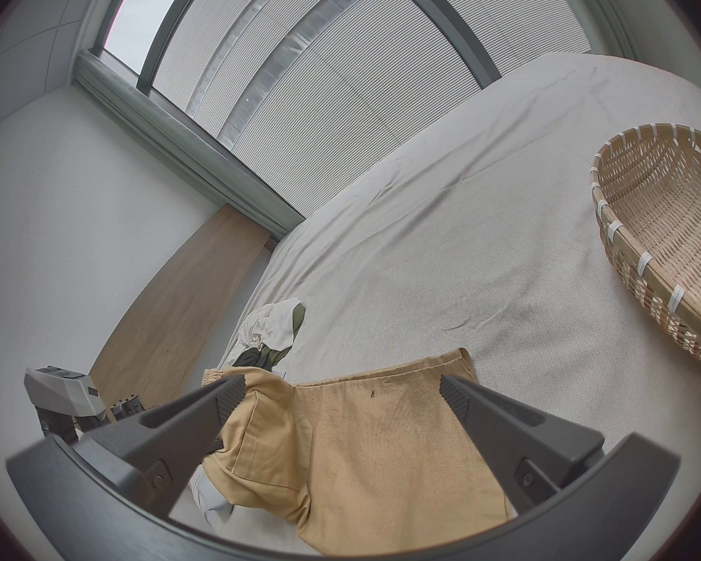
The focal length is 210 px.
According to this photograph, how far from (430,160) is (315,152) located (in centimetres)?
80.2

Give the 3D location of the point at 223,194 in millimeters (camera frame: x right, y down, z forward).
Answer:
(-830, -560, 1171)

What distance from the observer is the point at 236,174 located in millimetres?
1092

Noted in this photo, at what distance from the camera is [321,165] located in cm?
114.6

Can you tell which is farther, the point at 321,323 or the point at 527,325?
the point at 321,323

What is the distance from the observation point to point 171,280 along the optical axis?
33.14 inches

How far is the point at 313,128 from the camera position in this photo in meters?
0.998

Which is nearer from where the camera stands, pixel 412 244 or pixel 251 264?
pixel 412 244

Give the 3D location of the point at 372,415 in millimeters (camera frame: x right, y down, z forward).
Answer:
(30, 175, 246)

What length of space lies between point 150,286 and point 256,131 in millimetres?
1044

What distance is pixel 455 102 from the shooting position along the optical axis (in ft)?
2.626

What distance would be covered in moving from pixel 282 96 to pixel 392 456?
1436 mm

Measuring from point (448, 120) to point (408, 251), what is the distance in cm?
69.2

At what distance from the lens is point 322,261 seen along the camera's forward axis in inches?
25.94

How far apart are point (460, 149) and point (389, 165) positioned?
1.290ft

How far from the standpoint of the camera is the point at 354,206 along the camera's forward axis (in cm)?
76.9

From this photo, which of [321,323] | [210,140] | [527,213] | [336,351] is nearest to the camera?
[527,213]

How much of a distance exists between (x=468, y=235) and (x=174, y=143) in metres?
1.594

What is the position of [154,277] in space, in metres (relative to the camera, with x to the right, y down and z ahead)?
(-0.956, -0.006, 0.782)

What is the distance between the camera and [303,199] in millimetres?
1326

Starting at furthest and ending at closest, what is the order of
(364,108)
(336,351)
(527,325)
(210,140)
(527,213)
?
(210,140) > (364,108) > (336,351) > (527,213) > (527,325)

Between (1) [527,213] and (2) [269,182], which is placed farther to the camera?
(2) [269,182]

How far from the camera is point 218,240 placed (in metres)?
1.121
